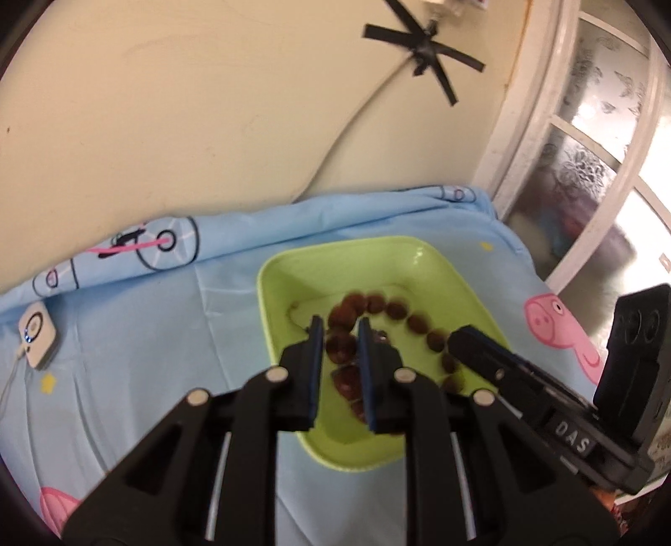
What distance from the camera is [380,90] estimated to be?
24.8cm

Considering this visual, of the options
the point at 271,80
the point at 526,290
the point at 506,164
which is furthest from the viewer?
the point at 506,164

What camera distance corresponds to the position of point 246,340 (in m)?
0.20

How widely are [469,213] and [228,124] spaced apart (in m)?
0.37

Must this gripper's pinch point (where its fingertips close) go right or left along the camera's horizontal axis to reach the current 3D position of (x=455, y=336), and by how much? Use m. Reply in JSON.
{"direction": "right", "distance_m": 0.070}

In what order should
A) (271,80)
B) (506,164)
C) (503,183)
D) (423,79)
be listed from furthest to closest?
1. (503,183)
2. (506,164)
3. (423,79)
4. (271,80)

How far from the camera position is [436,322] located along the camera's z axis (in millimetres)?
240

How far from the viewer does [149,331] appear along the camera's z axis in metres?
0.18

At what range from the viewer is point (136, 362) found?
0.16 meters

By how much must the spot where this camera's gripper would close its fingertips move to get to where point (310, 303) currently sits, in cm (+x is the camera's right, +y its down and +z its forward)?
(-2.5, -0.1, 11.0)

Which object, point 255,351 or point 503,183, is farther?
point 503,183

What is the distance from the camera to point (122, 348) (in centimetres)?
16.4

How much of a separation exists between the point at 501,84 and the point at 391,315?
459 millimetres

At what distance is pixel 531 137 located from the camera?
357 mm

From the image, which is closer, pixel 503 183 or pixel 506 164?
pixel 506 164

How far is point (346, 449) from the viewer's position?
13.4 cm

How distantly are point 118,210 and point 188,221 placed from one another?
0.277ft

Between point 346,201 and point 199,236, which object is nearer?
point 199,236

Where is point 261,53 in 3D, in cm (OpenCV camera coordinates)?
(-6.9, -19.2, 16.5)

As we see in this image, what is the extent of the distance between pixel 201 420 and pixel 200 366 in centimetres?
15.0

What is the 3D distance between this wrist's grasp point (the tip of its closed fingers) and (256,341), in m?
0.11

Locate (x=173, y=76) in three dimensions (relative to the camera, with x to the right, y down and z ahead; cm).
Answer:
(-14.0, -16.2, 14.0)

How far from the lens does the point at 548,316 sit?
0.27 meters

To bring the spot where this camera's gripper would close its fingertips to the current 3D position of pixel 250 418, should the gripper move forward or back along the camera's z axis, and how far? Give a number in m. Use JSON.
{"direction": "back", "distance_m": 0.073}

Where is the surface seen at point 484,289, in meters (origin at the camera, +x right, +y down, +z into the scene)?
(0.188, 0.027, 0.294)

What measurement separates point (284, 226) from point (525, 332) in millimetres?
314

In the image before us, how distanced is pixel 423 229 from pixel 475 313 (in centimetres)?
17.5
